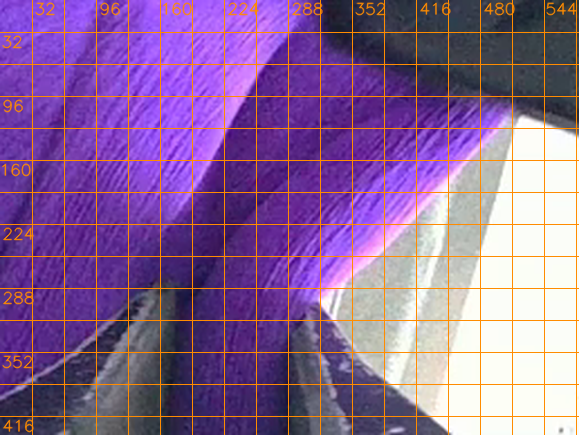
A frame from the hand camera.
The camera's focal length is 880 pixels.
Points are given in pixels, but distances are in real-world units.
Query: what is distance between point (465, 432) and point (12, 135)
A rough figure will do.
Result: ~35 centimetres
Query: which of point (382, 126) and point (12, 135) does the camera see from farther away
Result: point (382, 126)
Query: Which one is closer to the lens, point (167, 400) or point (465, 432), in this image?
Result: point (167, 400)
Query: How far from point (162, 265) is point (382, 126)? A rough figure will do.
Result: ~4 centimetres
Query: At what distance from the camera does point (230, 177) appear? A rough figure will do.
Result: ~14 centimetres
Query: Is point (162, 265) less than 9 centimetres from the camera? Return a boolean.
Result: false
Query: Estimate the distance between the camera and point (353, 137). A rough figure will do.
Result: ~14 centimetres
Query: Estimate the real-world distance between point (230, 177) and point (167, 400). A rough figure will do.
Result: ~4 centimetres
